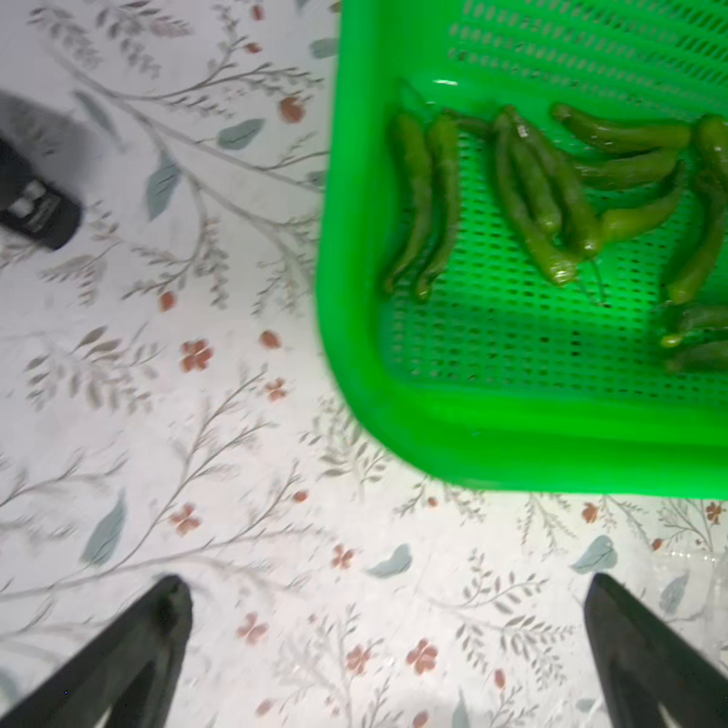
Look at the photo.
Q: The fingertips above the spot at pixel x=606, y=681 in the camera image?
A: Yes.
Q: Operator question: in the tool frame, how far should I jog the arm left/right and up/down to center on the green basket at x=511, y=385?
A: 3.1 inches to the right / 1.4 inches down.
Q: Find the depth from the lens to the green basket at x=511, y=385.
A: Approximately 9.9 inches.
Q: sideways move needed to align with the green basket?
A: 3.1 inches to the right.
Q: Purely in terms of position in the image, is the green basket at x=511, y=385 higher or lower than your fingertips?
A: Higher.
